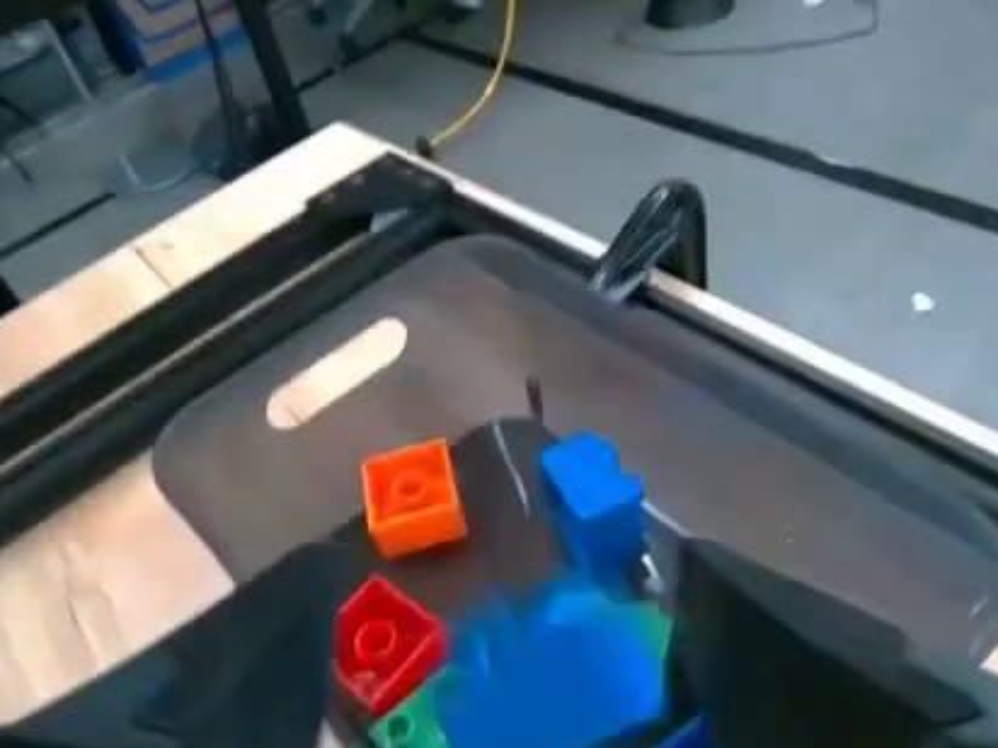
If things can only be pushed leftward in the camera's view, which of the blurred blue block at (553, 671) or the red block at (386, 635) should be pushed to widen the gap between them? the red block
If the photo is rotated 90 degrees clockwise, which ends up farther left: the blurred blue block at (553, 671) or the orange block at (413, 495)? the blurred blue block
